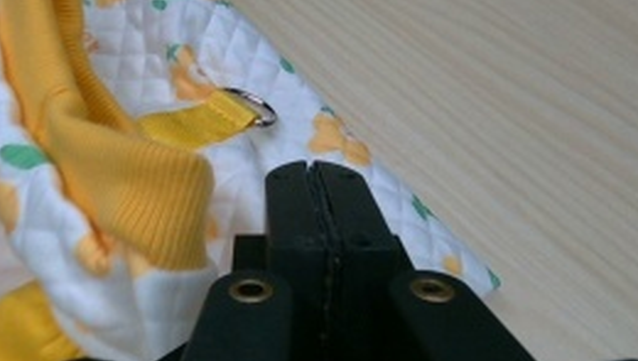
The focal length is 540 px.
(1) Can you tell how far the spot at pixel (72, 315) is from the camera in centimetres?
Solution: 9.2 centimeters.
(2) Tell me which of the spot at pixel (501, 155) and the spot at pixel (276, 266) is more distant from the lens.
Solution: The spot at pixel (501, 155).
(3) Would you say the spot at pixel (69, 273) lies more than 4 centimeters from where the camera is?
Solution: Yep.
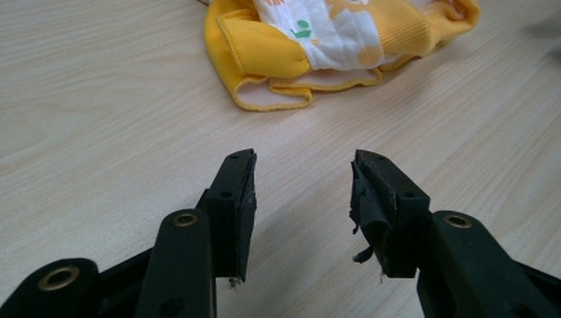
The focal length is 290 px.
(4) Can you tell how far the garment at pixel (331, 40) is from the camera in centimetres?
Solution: 15.0 centimeters.
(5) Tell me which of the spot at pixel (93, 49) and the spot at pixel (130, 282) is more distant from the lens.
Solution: The spot at pixel (93, 49).
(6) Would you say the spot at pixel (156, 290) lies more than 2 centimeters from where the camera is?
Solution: Yep.
